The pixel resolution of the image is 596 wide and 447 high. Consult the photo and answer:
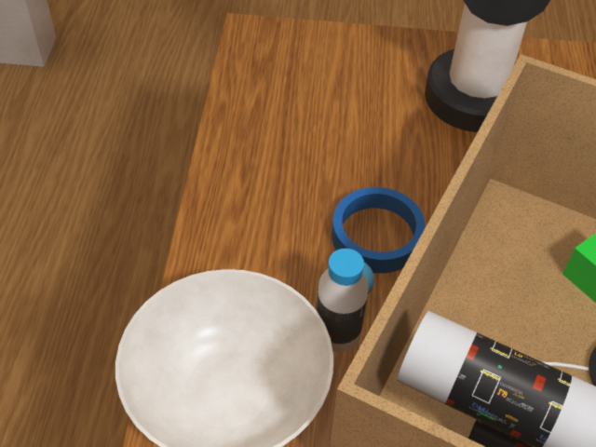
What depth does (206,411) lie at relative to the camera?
743 mm

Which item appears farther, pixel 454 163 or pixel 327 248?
pixel 454 163

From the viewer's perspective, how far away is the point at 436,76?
0.977 meters

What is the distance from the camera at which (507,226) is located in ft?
2.894

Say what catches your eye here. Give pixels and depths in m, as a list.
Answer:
- bowl [224, 362]: 0.774 m

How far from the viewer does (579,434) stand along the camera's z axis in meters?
0.589

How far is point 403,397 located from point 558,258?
0.764ft

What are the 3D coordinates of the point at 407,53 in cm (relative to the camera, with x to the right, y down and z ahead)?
(13.8, -21.4, 105.4)

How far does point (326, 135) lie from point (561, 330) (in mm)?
339

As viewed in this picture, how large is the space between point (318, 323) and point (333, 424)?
0.440ft

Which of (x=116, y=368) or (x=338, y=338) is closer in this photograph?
(x=116, y=368)

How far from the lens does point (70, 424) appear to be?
4.892ft

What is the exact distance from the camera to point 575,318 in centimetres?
81.4

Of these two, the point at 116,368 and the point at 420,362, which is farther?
the point at 116,368

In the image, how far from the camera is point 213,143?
950 millimetres

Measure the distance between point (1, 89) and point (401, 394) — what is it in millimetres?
1569

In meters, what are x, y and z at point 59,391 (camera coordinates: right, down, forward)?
(-0.437, 0.308, 1.530)

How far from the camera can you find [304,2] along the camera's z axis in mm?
2252
